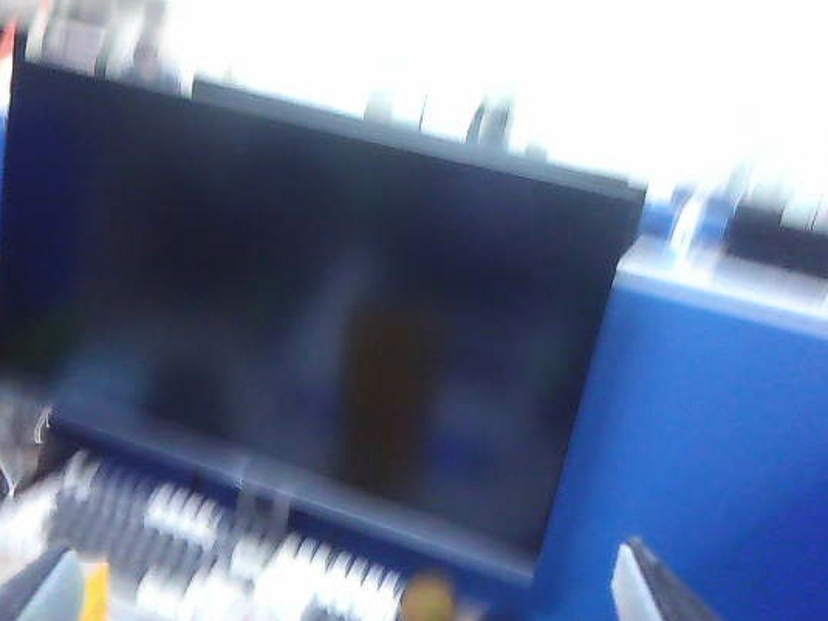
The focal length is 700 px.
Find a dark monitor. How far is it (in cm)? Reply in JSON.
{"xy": [347, 319], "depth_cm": 64.8}
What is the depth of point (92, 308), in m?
0.72
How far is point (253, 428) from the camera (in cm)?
69.8
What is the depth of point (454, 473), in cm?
65.1
